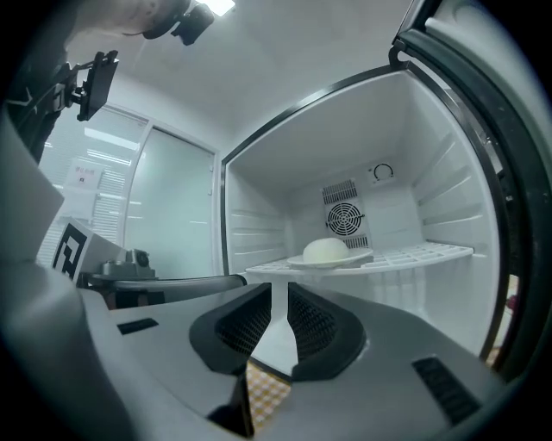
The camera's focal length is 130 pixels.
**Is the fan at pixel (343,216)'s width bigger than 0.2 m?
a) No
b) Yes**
a

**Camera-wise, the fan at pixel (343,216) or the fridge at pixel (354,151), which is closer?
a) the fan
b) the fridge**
b

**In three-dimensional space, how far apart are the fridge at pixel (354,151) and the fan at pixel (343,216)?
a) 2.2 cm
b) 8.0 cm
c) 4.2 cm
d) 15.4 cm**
d

